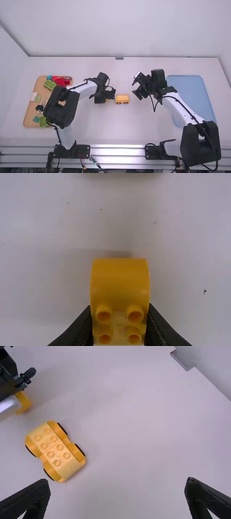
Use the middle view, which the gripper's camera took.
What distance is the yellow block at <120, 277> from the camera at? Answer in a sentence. It's 7.4 centimeters away.
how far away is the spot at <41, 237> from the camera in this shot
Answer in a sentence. The spot at <41, 237> sits about 9.7 centimeters away.
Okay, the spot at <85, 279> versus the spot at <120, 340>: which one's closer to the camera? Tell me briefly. Looks like the spot at <120, 340>.
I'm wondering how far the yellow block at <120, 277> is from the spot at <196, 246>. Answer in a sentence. My estimate is 5.5 centimeters.
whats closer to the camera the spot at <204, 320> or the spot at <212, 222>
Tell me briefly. Going with the spot at <212, 222>.
